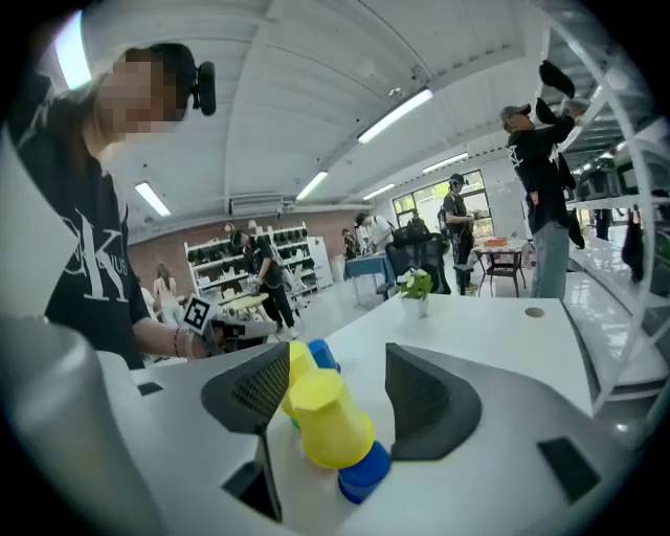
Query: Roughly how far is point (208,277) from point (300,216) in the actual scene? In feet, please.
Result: 10.0 ft
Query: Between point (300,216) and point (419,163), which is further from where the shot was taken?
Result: Point (300,216)
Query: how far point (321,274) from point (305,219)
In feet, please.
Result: 5.9 ft
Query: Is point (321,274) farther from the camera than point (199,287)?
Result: Yes
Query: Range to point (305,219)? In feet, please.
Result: 15.6 ft
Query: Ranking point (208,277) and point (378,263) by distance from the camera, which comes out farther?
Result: Point (208,277)
